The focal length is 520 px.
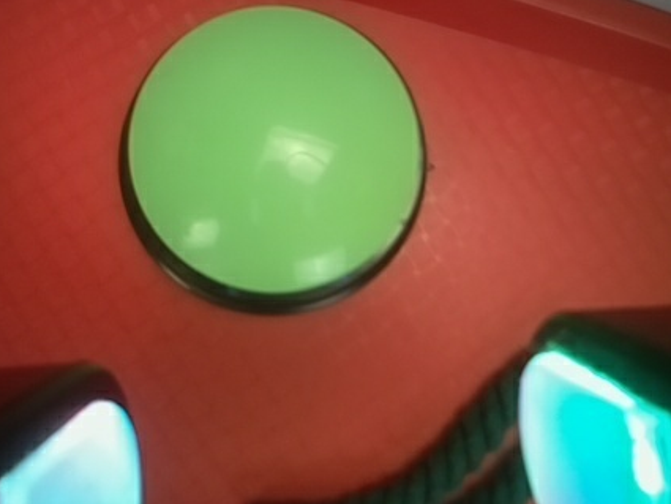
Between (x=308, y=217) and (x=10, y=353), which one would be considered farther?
(x=10, y=353)

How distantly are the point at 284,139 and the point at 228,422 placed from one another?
88 mm

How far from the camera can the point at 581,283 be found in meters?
0.168

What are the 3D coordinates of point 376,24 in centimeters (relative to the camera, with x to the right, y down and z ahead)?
(1.3, -7.1, 15.7)

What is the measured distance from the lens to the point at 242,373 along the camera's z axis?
0.158m

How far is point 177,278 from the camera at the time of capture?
151mm

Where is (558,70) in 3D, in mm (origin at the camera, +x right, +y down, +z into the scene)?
(73, -59, 165)

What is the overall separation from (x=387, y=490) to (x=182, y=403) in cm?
6.7

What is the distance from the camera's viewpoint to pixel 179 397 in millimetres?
157

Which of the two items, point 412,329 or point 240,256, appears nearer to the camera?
point 240,256

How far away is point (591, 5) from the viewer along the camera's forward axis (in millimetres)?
152

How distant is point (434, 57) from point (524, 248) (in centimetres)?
6.7

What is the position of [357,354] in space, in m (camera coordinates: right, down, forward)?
(0.007, 0.031, 0.161)

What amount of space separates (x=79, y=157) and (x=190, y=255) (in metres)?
0.058

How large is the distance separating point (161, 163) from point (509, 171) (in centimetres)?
10.6

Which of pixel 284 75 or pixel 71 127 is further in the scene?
pixel 71 127

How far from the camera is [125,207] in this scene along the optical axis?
148 mm

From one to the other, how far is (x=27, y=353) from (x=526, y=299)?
15.3cm

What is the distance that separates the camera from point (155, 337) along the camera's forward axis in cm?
15.5

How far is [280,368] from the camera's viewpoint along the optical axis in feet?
0.522

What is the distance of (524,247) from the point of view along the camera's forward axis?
16.6cm
